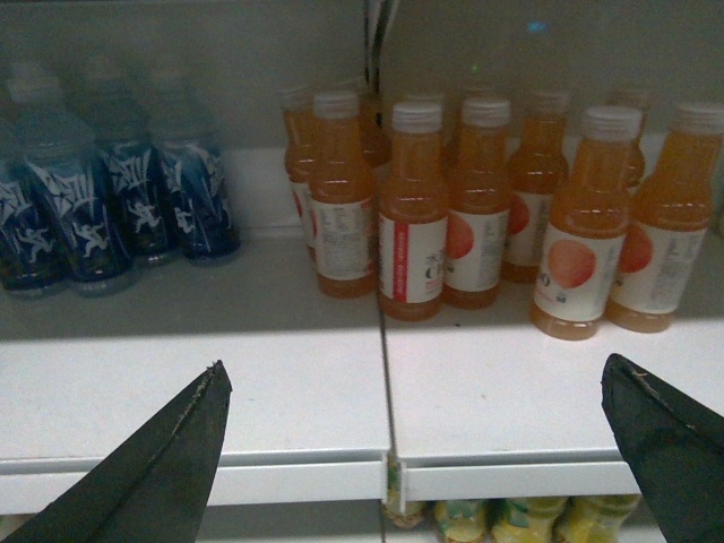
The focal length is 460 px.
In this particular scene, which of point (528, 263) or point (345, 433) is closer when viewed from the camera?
point (345, 433)

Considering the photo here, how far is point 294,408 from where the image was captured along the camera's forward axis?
348mm

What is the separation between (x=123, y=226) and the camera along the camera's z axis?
1.636ft

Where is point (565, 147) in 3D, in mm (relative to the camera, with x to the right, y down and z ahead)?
(205, -144, 493)

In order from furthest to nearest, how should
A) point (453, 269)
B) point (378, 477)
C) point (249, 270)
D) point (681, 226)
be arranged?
1. point (249, 270)
2. point (453, 269)
3. point (681, 226)
4. point (378, 477)

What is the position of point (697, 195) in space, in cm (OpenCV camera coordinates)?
(26.0, -6.9, 36.9)

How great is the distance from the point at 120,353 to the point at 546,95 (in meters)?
0.45

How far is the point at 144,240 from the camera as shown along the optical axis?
52.1cm

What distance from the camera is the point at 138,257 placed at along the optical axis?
0.53m

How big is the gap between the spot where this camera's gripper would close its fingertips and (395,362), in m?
0.30

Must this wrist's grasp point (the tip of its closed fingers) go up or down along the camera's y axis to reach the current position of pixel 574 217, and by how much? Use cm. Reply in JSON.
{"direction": "up", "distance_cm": 7.3}

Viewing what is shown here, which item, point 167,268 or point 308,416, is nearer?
point 308,416

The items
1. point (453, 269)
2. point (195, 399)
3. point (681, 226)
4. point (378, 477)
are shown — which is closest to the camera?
point (195, 399)

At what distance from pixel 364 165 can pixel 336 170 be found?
2.7cm

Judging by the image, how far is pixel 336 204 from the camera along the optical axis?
425 millimetres

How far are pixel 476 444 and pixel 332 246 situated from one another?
0.740 ft

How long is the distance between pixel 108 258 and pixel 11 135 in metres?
0.14

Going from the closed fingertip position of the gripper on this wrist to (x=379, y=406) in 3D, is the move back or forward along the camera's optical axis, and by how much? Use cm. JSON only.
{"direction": "forward", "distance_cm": 24.9}

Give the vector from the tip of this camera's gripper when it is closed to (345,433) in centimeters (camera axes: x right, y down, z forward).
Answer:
(-2.9, 8.7, 22.7)

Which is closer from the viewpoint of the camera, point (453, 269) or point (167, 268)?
point (453, 269)

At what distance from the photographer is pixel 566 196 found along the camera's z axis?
37.0 cm

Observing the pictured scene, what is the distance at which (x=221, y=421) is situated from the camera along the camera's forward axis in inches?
3.77

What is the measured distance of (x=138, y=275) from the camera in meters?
0.52

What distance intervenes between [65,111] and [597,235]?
0.48 meters

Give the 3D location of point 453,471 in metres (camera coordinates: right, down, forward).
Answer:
(0.055, 0.133, 0.318)

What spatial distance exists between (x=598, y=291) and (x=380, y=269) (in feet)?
0.64

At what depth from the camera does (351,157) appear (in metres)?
0.42
